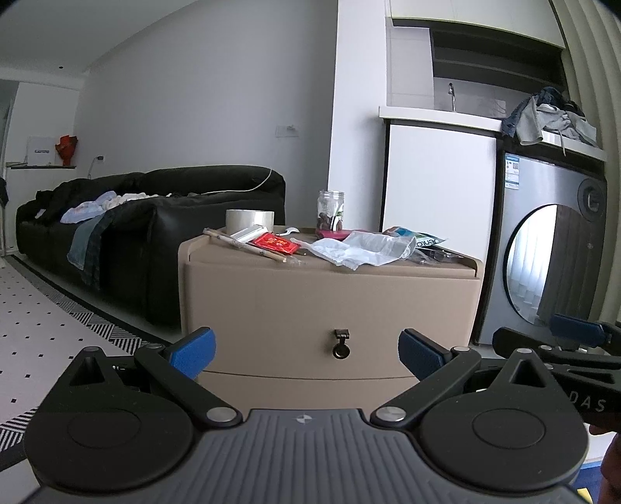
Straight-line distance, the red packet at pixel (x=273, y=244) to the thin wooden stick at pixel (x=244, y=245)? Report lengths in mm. Just about 43 mm.
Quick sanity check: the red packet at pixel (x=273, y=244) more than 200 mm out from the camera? Yes.
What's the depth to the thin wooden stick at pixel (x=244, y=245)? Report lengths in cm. That's 41.0 cm.
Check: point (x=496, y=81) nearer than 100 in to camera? Yes.
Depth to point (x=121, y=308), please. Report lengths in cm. 107.0 cm or so.
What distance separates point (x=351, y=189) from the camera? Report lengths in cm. Somewhere near 129.5 cm.
